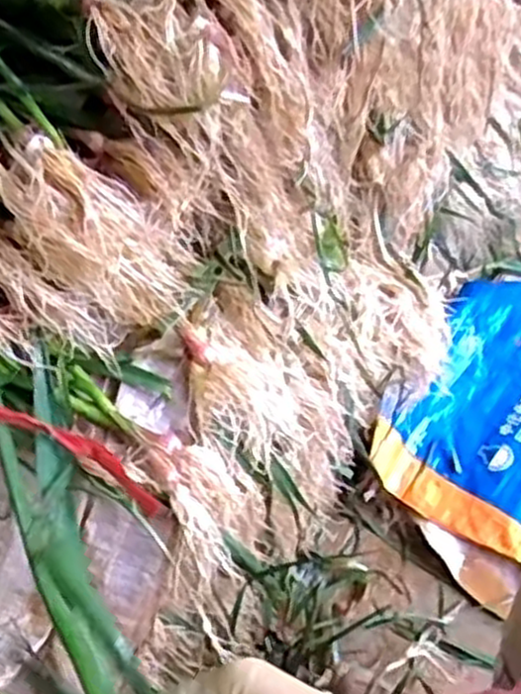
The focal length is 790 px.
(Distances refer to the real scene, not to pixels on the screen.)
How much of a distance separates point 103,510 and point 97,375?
96mm

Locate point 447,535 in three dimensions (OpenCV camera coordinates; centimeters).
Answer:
(20.0, 20.2, 84.8)

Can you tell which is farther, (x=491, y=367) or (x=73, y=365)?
(x=491, y=367)

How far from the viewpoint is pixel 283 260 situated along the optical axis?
0.626 meters

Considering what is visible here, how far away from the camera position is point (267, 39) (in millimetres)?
544

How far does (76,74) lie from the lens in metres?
0.561

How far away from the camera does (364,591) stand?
825 millimetres

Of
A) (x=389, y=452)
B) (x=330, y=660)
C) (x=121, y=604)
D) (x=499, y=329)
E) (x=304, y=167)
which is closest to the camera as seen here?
(x=121, y=604)

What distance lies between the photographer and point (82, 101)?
0.584 m

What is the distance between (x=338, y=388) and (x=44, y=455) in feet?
0.947

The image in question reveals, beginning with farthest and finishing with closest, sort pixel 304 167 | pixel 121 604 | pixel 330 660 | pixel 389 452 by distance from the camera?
pixel 389 452
pixel 330 660
pixel 304 167
pixel 121 604

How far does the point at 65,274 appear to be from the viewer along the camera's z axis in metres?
0.536

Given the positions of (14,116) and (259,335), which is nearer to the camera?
(14,116)

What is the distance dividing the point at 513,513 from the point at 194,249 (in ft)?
1.514

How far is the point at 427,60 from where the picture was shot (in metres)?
0.659

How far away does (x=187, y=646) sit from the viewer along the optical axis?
0.620 m

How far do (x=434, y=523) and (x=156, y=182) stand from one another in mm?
495

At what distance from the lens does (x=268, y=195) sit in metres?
0.604

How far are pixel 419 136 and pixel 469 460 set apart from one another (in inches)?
14.74

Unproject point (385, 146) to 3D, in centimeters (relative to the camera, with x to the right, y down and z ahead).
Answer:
(10.4, -16.7, 68.2)

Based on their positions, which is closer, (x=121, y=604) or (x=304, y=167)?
(x=121, y=604)

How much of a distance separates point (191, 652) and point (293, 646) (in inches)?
5.26

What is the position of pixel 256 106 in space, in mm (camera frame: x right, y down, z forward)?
(-4, -166, 564)
